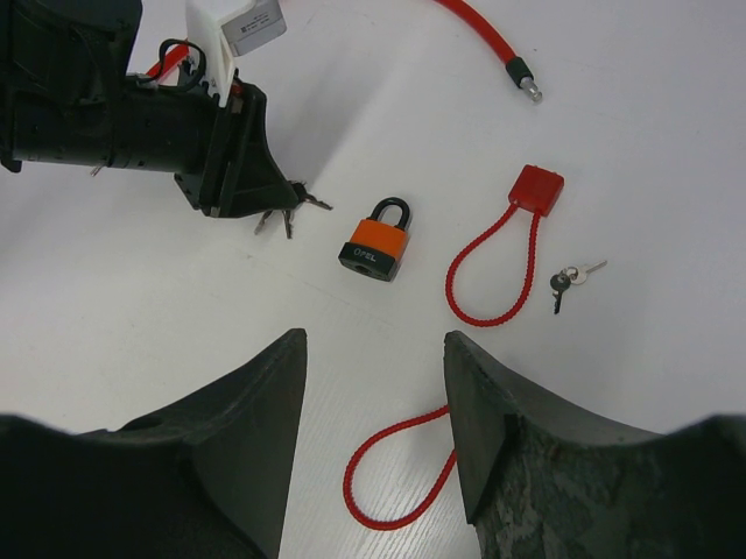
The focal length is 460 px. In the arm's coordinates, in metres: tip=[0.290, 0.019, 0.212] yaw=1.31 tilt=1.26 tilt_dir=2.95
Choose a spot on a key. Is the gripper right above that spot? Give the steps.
Key: at (561, 282)
Spot straight below the gripper: (434, 410)
Offset right in the image ≈ 0.101 m
Offset up in the image ≈ 0.092 m
Image right, in the arm's axes = (cos(yaw), sin(yaw)) = (cos(1.31), sin(1.31)) = (0.258, 0.966)
Image up, in the arm's axes = (-sin(yaw), cos(yaw)) = (-0.966, 0.258)
Move = offset right · image right + offset up · image up = 0.101 · (0.258, 0.966) + 0.092 · (-0.966, 0.258) = (-0.063, 0.121) m
Goal = tip + move = (0.290, 0.019) + (-0.063, 0.121) = (0.227, 0.140) m
Distance to move = √((-0.063)² + 0.121²) = 0.136 m
Lined up (within 0.02 m)? 0.136 ≥ 0.02, so no
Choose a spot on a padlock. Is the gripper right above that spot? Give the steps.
Padlock: at (374, 250)
Spot straight below the gripper: (434, 410)
Offset right in the image ≈ -0.040 m
Offset up in the image ≈ 0.121 m
Image right, in the arm's axes = (cos(yaw), sin(yaw)) = (cos(1.31), sin(1.31)) = (0.258, 0.966)
Image up, in the arm's axes = (-sin(yaw), cos(yaw)) = (-0.966, 0.258)
Move = offset right · image right + offset up · image up = -0.040 · (0.258, 0.966) + 0.121 · (-0.966, 0.258) = (-0.127, -0.007) m
Goal = tip + move = (0.290, 0.019) + (-0.127, -0.007) = (0.163, 0.012) m
Distance to move = √((-0.127)² + (-0.007)²) = 0.127 m
Lined up (within 0.02 m)? 0.127 ≥ 0.02, so no
